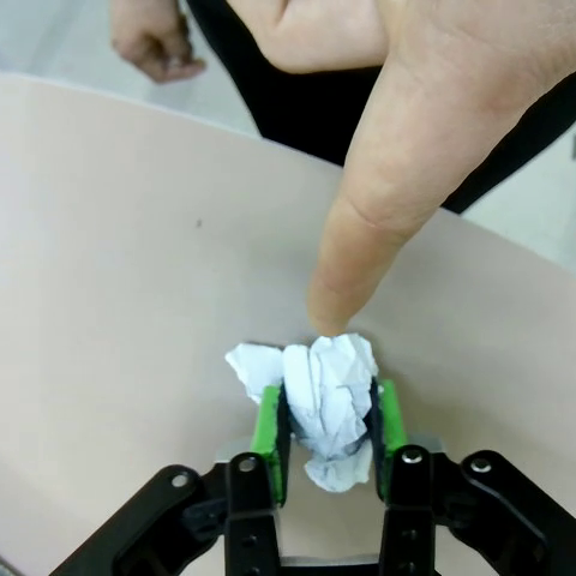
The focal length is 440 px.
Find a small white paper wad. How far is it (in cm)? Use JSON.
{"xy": [325, 397], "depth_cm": 15.0}
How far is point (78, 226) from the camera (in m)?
0.194
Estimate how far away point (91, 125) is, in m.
0.200
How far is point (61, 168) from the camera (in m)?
0.199
